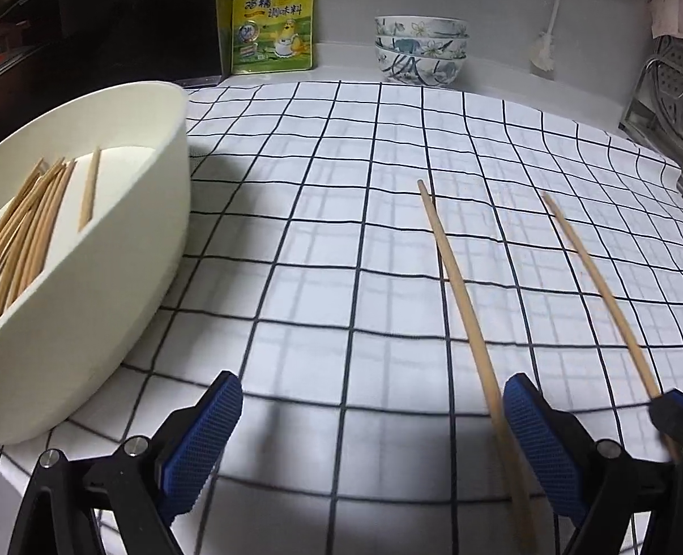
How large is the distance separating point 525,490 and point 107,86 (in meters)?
0.726

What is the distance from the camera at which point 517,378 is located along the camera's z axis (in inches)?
3.90

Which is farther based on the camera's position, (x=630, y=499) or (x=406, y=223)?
(x=406, y=223)

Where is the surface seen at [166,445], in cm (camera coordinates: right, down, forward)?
(-4.5, 4.1, 7.2)

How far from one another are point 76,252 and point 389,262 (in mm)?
155

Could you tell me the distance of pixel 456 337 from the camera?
0.161 metres

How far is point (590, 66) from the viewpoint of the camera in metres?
0.376

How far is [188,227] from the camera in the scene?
213 millimetres

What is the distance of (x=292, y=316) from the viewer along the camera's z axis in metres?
0.169

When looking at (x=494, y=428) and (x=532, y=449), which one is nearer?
(x=532, y=449)

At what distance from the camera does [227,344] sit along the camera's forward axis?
15.8cm

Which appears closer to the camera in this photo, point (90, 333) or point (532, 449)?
point (532, 449)

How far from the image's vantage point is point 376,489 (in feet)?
0.377

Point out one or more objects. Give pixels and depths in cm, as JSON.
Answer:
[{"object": "checked cloth", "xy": [317, 218], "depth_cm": 22.0}, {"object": "chopsticks", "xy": [465, 309], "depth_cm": 17.2}]

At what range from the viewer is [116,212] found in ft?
0.340

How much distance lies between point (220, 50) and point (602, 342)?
1.802ft

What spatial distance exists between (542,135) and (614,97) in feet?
0.970

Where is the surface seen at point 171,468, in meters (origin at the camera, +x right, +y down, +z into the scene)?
(-0.041, 0.044, 0.065)
